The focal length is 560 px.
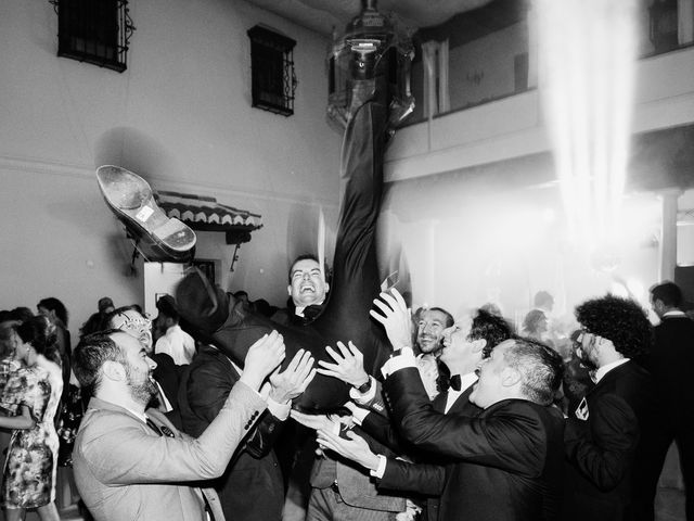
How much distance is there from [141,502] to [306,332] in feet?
2.66

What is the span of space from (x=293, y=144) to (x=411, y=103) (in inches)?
292

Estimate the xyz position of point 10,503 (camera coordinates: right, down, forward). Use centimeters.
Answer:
(-191, 137, 315)

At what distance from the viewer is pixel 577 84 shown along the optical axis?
818 cm

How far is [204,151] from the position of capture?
8.64 metres

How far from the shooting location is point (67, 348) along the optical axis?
4973 mm

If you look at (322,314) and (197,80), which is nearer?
(322,314)

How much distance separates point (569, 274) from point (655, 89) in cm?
420

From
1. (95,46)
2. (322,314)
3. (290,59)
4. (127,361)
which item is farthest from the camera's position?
(290,59)

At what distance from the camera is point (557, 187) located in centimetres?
878

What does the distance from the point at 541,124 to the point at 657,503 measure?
5.77m

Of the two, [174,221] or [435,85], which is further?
[435,85]

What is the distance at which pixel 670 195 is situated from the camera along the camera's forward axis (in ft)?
22.9

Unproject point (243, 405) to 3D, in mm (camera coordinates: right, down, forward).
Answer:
(-306, 428, 1644)

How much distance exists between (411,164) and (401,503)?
8803mm

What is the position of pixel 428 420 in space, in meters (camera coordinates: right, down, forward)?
(0.24, 0.47, 1.65)

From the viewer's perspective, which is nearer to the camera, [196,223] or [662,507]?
[662,507]

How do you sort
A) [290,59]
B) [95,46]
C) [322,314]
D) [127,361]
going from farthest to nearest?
[290,59], [95,46], [322,314], [127,361]

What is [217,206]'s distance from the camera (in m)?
8.01

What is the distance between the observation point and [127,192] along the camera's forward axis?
2.07 metres

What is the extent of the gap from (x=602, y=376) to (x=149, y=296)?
6499 millimetres

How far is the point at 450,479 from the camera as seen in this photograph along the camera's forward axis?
5.80 feet

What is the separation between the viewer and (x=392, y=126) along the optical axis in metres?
2.47
